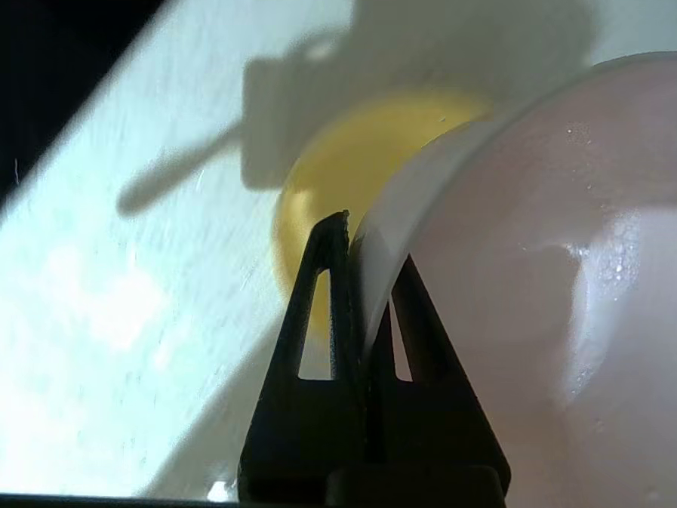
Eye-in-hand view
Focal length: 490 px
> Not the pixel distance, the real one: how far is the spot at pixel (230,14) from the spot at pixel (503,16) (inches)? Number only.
5.6
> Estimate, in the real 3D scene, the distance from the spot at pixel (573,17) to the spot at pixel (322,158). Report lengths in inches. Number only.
6.2
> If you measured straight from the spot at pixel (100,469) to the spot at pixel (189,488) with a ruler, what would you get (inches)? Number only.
2.0
